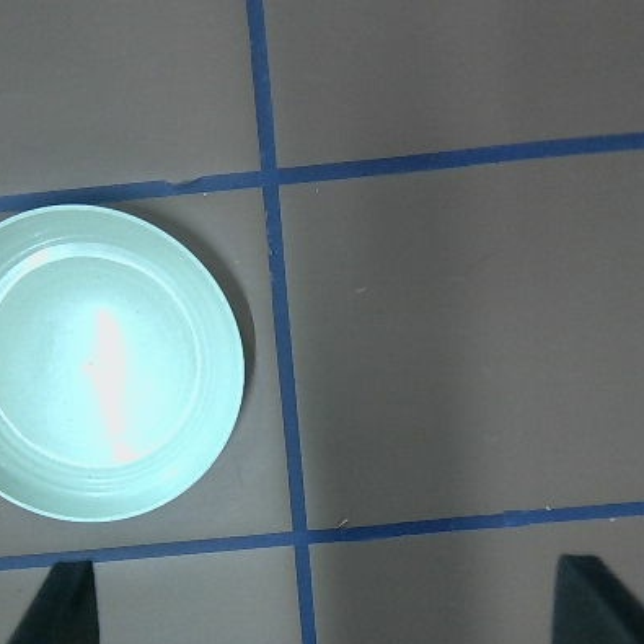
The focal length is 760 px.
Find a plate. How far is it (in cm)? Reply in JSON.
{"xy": [83, 362], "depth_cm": 48.5}
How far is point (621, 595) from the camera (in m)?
0.125
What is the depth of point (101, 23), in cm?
44.7
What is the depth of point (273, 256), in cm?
47.6
